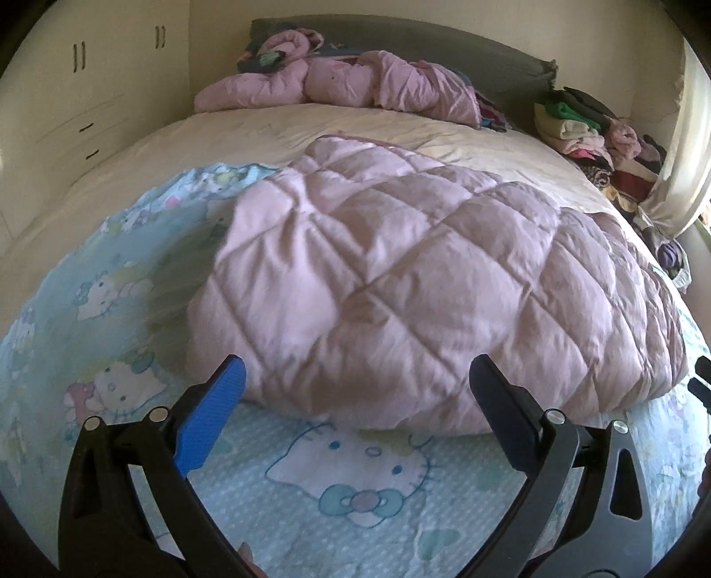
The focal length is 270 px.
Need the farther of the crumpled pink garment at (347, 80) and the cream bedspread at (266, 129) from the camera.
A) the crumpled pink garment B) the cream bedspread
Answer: A) the crumpled pink garment
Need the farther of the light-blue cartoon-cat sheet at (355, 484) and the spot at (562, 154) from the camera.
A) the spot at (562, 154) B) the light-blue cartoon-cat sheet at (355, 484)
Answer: A) the spot at (562, 154)
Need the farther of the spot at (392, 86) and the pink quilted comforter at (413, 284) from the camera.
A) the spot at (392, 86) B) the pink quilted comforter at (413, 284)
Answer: A) the spot at (392, 86)
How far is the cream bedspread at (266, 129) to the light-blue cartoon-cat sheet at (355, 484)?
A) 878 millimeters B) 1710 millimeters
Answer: A) 878 millimeters
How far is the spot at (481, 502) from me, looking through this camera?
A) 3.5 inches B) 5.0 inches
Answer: B) 5.0 inches
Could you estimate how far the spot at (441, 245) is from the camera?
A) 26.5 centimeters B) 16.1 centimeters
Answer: B) 16.1 centimeters
